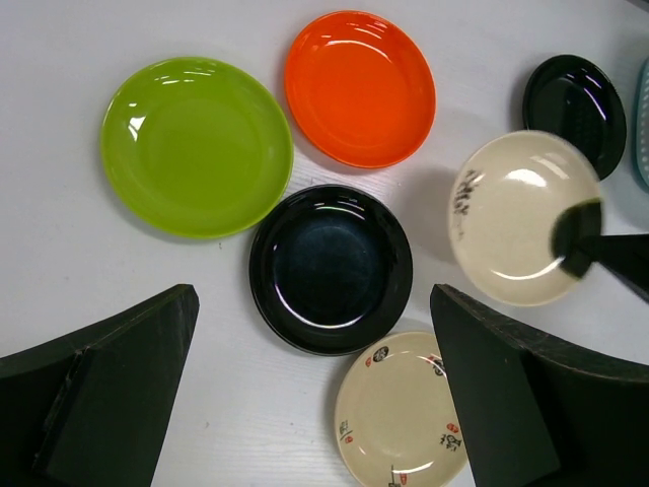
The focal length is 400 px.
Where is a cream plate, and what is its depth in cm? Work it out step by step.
Position in the image: (519, 185)
Endpoints: (525, 131), (525, 305)
Size in the image = 305 - 131 = 174 px
True size ≈ 14.9 cm
Depth = focal length × true size / size in the image = 400 × 14.9 / 174 = 34.3 cm
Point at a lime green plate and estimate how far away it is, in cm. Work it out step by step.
Position in the image: (197, 146)
Endpoints: (101, 147), (291, 147)
Size in the image = 291 - 101 = 190 px
True size ≈ 14.9 cm
Depth = focal length × true size / size in the image = 400 × 14.9 / 190 = 31.4 cm
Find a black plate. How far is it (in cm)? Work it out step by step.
Position in the image: (330, 269)
Endpoints: (331, 186), (331, 354)
Size in the image = 354 - 186 = 168 px
True size ≈ 14.7 cm
Depth = focal length × true size / size in the image = 400 × 14.7 / 168 = 35.0 cm
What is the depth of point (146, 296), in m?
0.315
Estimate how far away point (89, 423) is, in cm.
8.4
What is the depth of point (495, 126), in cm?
42.6
